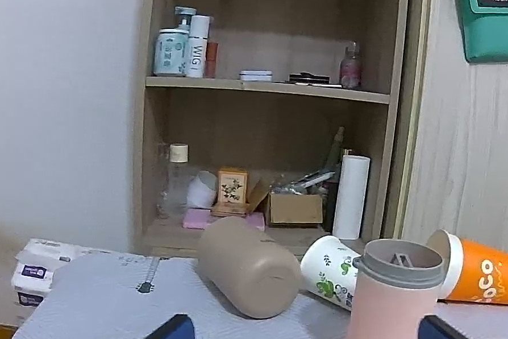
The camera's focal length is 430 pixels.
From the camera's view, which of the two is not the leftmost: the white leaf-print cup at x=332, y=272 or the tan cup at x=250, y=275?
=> The white leaf-print cup
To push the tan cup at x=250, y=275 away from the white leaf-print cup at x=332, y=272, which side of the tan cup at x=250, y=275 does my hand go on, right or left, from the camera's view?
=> Right
